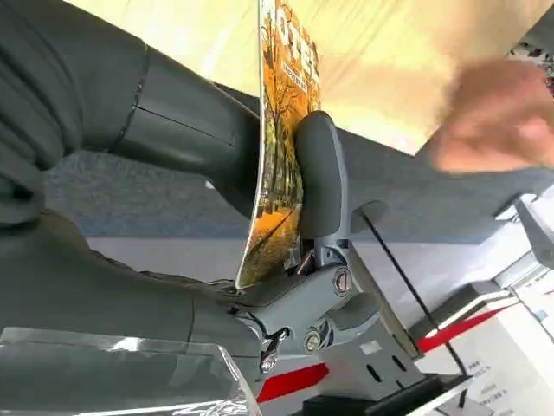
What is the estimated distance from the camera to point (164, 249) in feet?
5.822

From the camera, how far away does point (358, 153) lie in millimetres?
1842

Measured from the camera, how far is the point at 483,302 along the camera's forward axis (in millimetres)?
4865

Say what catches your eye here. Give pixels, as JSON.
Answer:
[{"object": "card", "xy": [278, 147]}]

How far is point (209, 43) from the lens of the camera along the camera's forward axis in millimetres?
319

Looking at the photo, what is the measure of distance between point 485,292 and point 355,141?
14.022 ft

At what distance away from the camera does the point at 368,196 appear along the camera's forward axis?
7.208ft

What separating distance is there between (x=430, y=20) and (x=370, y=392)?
2.617ft

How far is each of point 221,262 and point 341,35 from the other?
1797mm

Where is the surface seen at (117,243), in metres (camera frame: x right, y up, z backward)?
(-0.669, -0.148, -1.625)

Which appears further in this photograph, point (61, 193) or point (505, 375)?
point (505, 375)

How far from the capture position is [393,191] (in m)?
2.285

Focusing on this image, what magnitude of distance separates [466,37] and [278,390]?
0.877 meters

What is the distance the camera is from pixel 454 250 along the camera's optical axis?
3649 millimetres

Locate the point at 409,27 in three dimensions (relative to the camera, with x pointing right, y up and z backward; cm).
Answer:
(13.8, 18.7, -37.7)

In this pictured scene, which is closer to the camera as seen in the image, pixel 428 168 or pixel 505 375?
pixel 428 168

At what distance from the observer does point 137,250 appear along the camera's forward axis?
5.617 ft

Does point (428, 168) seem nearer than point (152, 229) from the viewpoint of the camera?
No
